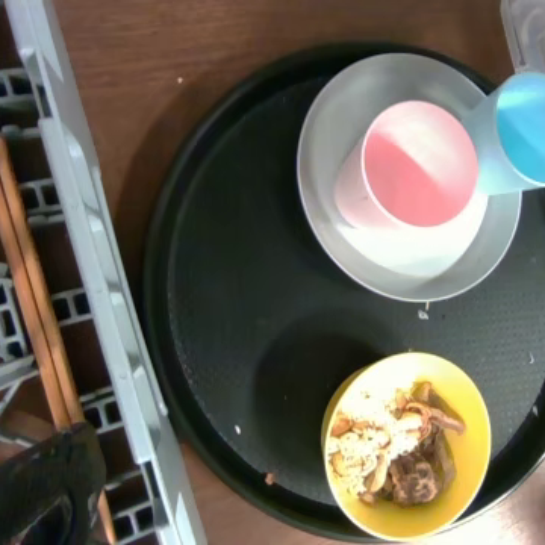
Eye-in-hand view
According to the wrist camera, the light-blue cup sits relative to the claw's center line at 0.4 inches up.
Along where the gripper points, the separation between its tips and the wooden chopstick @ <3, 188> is 7.7 inches.
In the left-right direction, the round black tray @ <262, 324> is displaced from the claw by 2.2 inches to the left.
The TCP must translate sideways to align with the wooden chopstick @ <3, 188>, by 7.5 inches to the left.
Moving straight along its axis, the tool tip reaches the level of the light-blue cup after 12.1 inches.
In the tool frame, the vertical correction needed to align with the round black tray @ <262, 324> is 4.3 inches down.
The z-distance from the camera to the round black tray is 13.4 inches.
